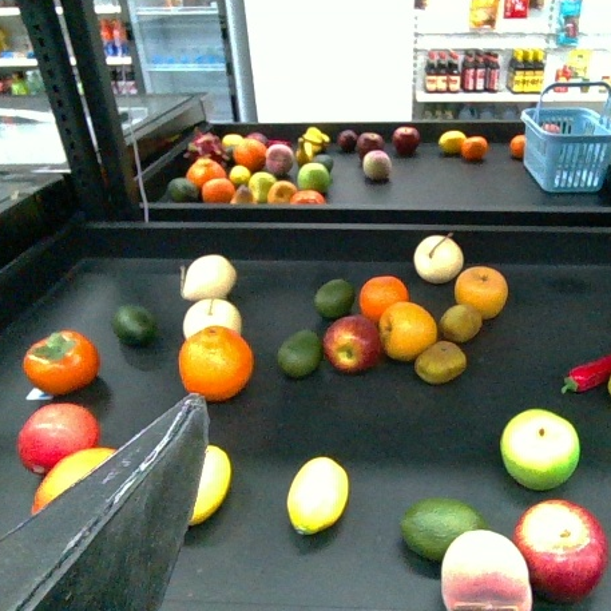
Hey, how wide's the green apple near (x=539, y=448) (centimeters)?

About 8.1 cm.

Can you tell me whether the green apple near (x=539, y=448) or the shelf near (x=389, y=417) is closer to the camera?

Going with the green apple.

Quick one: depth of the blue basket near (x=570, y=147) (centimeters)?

131.6 cm, roughly.

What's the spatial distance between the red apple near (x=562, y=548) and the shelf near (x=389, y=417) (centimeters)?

Around 27.5 cm.

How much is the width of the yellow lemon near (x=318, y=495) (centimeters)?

6.0 cm or so.

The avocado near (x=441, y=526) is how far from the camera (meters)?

0.498 m, roughly.

